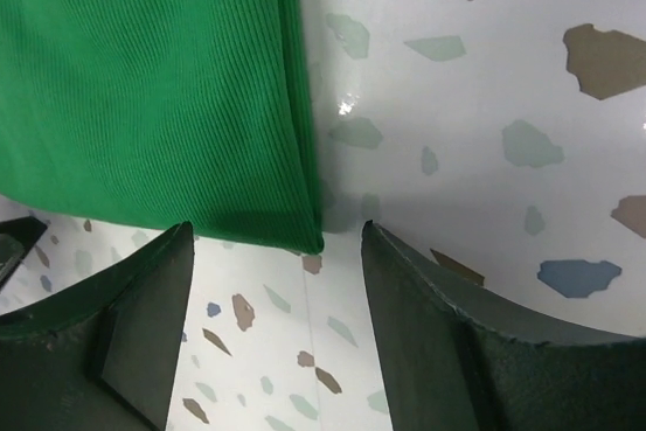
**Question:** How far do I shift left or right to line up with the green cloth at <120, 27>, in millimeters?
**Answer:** About 51mm left.

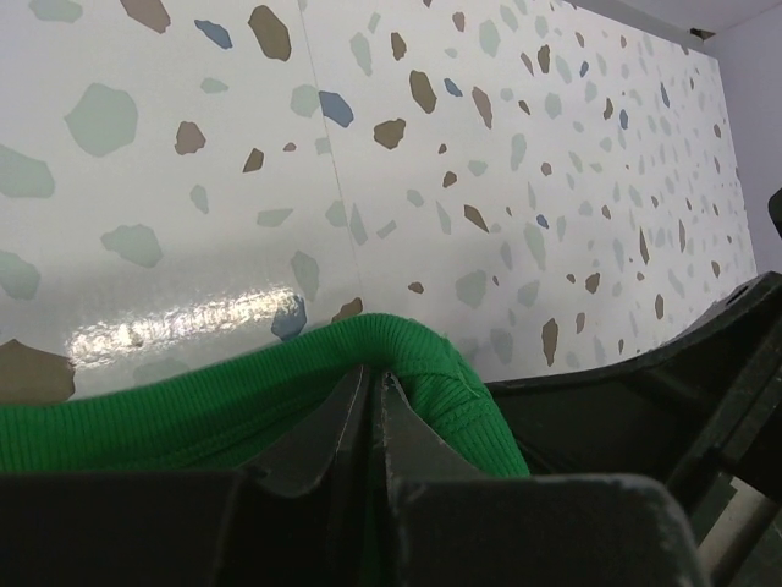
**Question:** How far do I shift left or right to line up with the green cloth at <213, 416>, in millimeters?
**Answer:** About 44mm left.

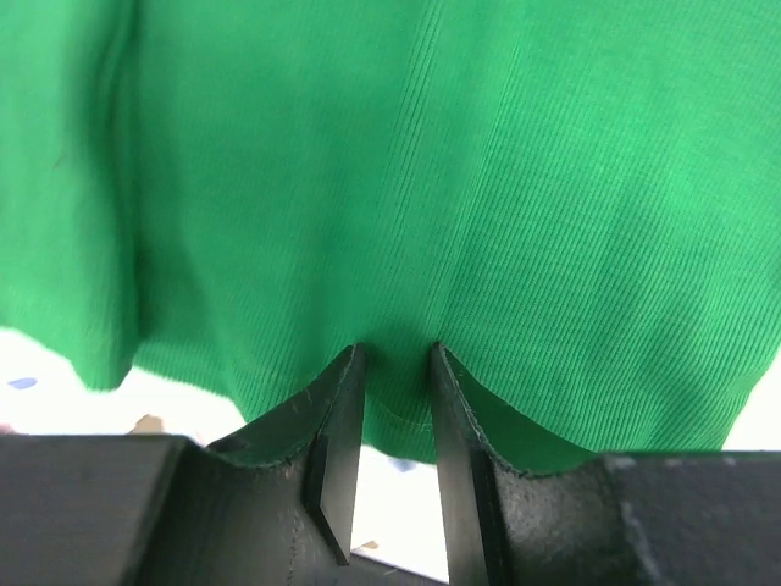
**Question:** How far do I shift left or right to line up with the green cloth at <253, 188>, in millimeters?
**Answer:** About 40mm left.

